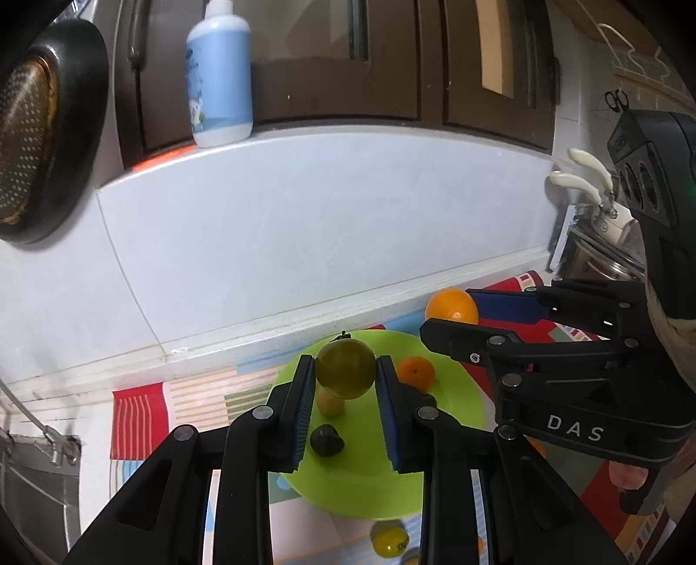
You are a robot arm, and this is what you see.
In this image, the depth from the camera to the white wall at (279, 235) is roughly twenty-five centimetres.
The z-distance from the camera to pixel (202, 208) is twenty centimetres.
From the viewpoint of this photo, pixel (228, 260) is twenty-four centimetres away.
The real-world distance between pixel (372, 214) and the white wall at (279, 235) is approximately ten centimetres.
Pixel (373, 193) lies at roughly twenty-six centimetres from the camera.
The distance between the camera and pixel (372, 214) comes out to twenty-seven centimetres.
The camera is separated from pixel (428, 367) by twenty-six centimetres.
